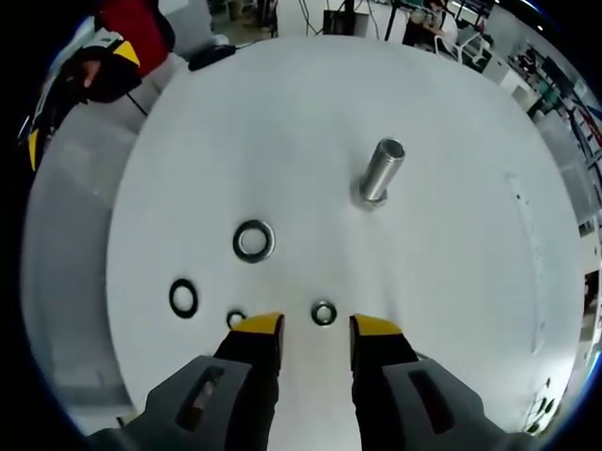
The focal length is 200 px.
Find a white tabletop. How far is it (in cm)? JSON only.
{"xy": [451, 310], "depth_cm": 13.4}
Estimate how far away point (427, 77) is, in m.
0.249
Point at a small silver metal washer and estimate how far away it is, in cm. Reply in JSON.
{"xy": [324, 313], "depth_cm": 13.9}
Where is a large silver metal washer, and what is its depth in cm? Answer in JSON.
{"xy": [254, 240], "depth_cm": 15.6}
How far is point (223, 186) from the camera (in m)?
0.172
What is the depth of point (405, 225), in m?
0.159
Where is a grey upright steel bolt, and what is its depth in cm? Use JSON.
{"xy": [379, 174], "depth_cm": 12.3}
